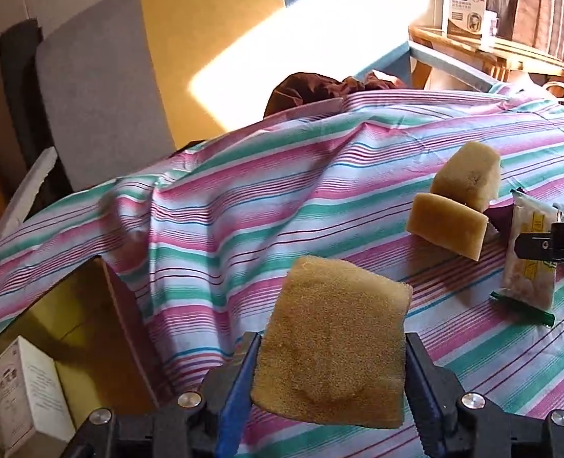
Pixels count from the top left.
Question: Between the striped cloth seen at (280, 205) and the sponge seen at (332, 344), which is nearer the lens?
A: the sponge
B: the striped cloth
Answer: A

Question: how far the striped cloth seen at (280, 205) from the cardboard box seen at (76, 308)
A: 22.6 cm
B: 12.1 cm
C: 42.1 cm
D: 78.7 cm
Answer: A

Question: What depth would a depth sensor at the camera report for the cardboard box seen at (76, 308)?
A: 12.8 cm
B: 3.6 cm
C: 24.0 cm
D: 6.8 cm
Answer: C

